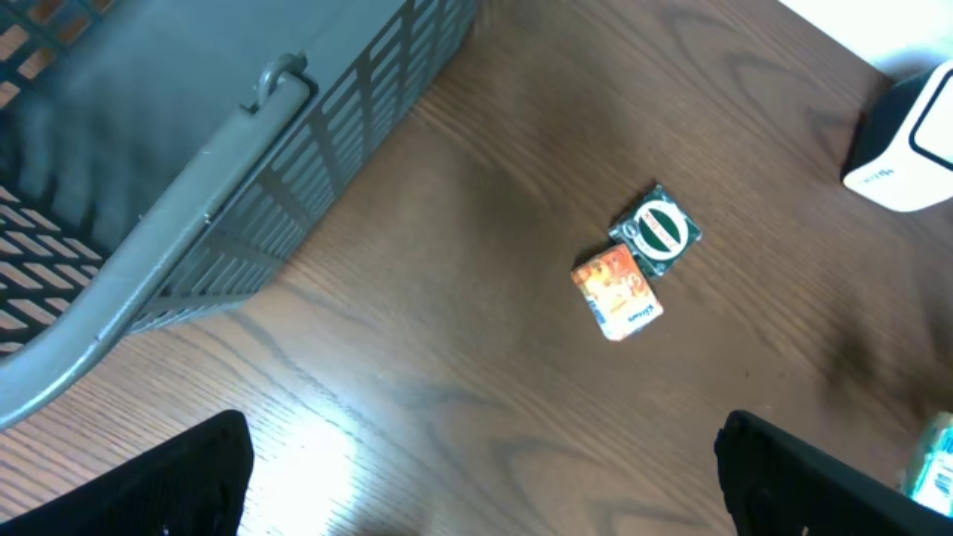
In comparison with the basket seen at 107,277, is the package seen at 611,282 positioned left or right in the photo? -> Right
Does sliding the basket seen at 107,277 across to the package seen at 611,282 bring it closer to the camera or take it farther from the camera? -> Farther
Is the package seen at 611,282 narrower than 10 cm or not? -> Yes
